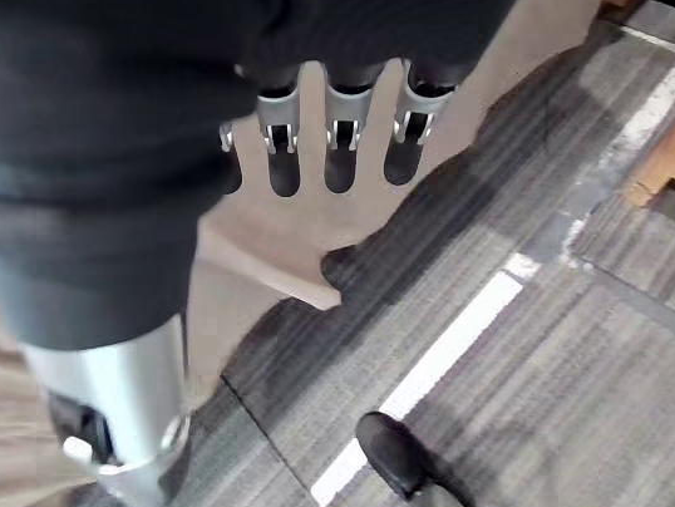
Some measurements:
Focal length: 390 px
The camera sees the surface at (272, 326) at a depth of 689 mm.
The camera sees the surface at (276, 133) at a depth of 164 mm.
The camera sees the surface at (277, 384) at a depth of 653 mm.
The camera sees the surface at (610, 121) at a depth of 684 mm.
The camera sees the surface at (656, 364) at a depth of 564 mm.
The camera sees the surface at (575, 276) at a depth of 618 mm.
